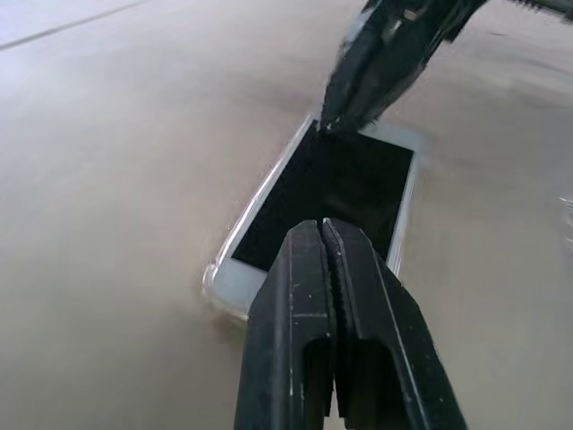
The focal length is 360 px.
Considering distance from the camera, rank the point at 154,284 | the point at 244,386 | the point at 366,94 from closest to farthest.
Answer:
the point at 244,386 → the point at 154,284 → the point at 366,94

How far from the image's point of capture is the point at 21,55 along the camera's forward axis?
0.212m

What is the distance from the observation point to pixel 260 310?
6.4 cm

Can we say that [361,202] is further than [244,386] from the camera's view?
Yes

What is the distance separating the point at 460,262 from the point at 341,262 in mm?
96

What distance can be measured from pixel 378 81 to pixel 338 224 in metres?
0.104

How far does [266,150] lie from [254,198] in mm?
35

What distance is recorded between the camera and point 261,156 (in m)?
0.171

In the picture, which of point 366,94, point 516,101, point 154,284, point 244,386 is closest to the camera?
point 244,386

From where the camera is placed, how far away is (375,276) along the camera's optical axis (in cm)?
6.7

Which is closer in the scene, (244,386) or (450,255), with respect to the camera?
(244,386)

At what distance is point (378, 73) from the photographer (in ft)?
0.523

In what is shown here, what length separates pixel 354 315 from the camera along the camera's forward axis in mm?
60

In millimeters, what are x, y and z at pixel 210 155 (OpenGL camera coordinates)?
(-36, 29, -170)

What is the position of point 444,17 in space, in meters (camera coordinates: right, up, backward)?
(0.071, 0.090, -0.157)

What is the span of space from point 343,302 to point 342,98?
0.125 metres

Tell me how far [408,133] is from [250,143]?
87 mm

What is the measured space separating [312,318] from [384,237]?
3.58 inches

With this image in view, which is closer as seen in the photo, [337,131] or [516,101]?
[337,131]

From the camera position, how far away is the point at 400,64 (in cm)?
15.7

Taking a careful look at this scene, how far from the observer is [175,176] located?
159mm

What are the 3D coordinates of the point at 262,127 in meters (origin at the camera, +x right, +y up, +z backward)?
(-0.013, 0.047, -0.188)

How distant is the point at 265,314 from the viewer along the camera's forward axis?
0.063m
